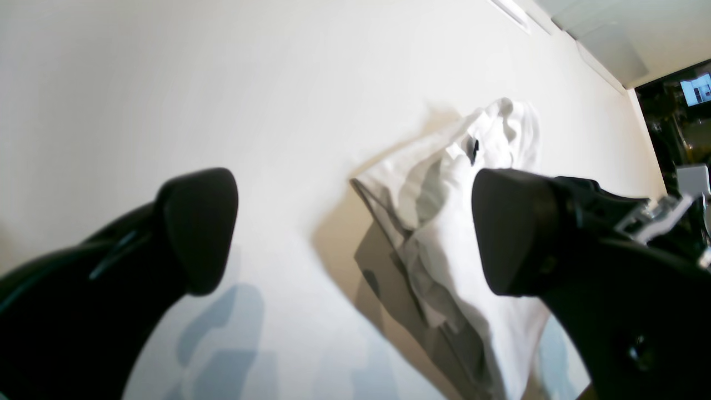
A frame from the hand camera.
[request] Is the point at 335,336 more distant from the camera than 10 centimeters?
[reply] Yes
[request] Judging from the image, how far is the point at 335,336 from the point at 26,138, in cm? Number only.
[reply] 20.6
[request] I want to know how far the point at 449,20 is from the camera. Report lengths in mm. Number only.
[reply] 405
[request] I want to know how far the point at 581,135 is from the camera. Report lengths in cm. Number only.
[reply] 63.0
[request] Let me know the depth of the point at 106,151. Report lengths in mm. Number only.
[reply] 162
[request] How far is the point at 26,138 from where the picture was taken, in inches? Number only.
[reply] 5.7
